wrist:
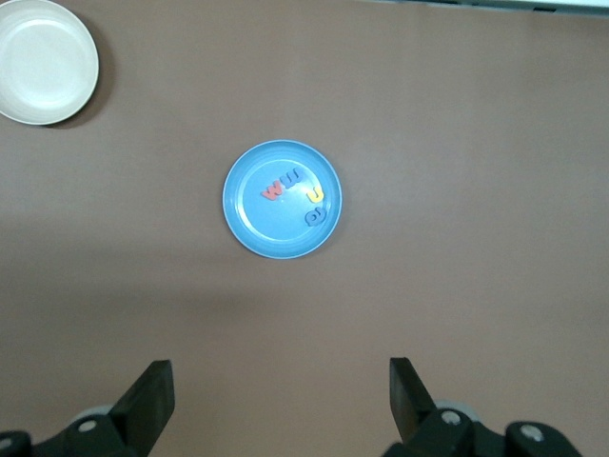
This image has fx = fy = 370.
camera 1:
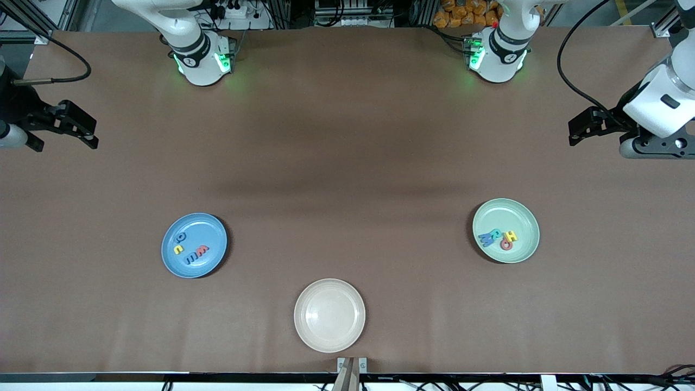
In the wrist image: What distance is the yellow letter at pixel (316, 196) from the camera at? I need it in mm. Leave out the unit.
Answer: 630
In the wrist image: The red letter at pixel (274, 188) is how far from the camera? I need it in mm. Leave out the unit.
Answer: 627
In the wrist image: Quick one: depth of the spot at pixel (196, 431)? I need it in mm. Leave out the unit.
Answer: 658
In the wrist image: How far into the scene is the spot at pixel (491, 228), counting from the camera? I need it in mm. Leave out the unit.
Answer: 650
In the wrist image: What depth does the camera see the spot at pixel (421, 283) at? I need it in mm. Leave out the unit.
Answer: 652
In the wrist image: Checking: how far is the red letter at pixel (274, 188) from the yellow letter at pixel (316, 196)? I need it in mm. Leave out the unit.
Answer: 72
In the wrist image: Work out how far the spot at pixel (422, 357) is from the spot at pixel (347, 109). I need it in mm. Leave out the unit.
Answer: 459
